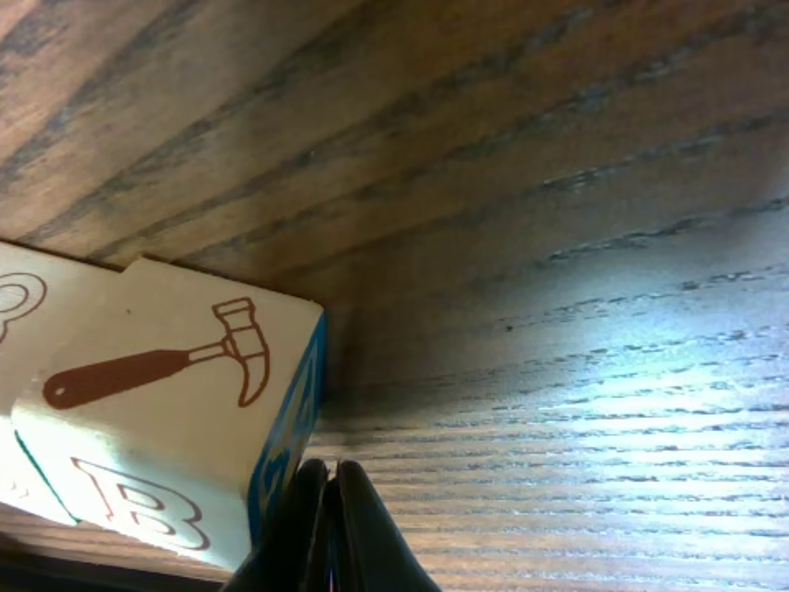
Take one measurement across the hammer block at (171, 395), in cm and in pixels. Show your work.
True size: about 3.9 cm
Edges: (124, 532), (212, 277)
Size in pixels = sqrt((212 - 124)^2 + (532 - 277)^2) = 270 px
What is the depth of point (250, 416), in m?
0.064
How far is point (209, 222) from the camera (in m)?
0.074
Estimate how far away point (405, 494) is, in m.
0.107
